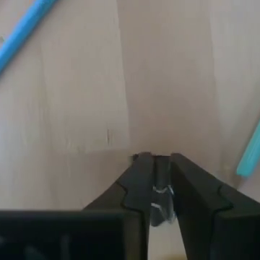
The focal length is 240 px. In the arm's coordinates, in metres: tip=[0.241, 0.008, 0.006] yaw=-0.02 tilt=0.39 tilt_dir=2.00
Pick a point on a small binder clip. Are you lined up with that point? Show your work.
Small binder clip: pixel (159, 194)
Going straight down, the gripper lands at: (162, 165)
Offset right in the picture ≈ -0.002 m
Offset up in the picture ≈ -0.015 m
Picture right, in the arm's axes = (cos(yaw), sin(yaw)) = (cos(-0.02), sin(-0.02)) = (1.000, -0.020)
Picture up, in the arm's axes = (-sin(yaw), cos(yaw)) = (0.020, 1.000)
Move = offset right · picture right + offset up · picture up = -0.002 · (1.000, -0.020) + (-0.015) · (0.020, 1.000) = (-0.002, -0.015) m
Target = tip + move = (0.241, 0.008) + (-0.002, -0.015) = (0.239, -0.007) m
Length of the move = √((-0.002)² + (-0.015)²) = 0.015 m
Lined up (within 0.02 m)? 0.015 < 0.02, so yes
